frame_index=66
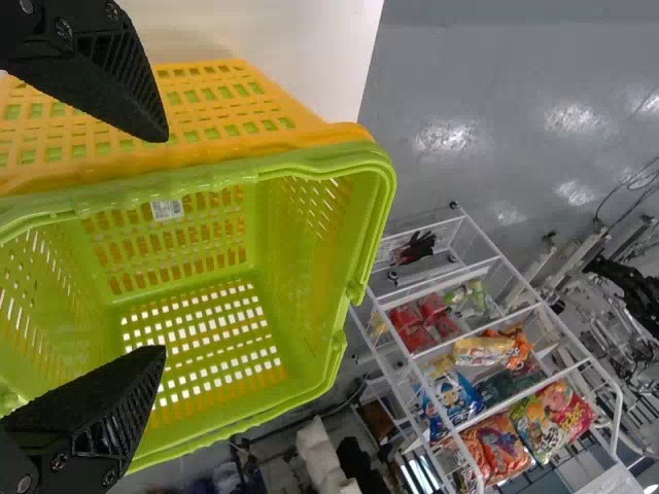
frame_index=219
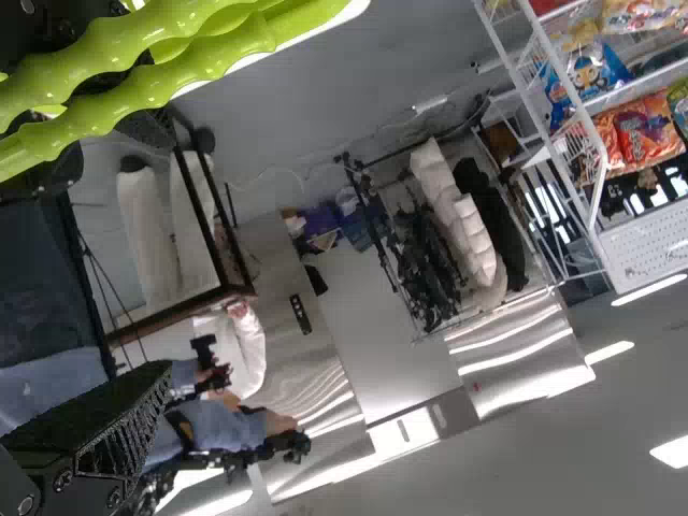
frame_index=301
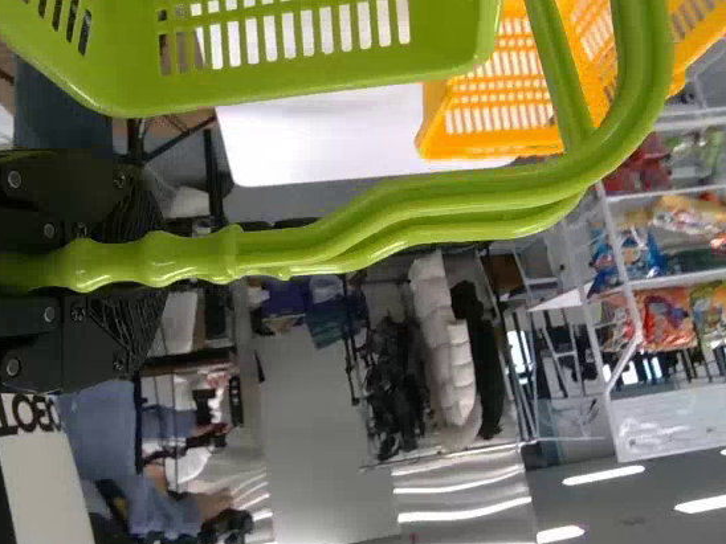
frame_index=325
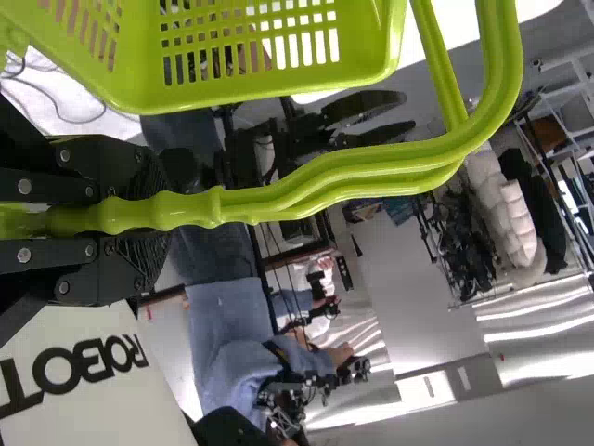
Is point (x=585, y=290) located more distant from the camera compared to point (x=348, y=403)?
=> no
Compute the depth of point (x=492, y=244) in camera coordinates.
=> 10.5 feet
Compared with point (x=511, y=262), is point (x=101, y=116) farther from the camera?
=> no
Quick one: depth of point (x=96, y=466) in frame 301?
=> 3.6 feet
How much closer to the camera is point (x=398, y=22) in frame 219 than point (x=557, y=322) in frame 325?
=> 3.9 feet
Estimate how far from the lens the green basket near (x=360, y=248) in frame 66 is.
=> 1.0 feet
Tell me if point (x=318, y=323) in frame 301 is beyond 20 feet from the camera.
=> no
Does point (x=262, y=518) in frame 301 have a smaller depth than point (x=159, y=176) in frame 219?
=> no
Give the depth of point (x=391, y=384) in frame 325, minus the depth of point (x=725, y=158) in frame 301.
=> 5.5 feet
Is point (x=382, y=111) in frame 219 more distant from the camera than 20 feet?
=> no
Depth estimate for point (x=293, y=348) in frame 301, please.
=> 17.1 feet
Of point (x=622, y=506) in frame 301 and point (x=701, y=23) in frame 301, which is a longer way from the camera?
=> point (x=622, y=506) in frame 301
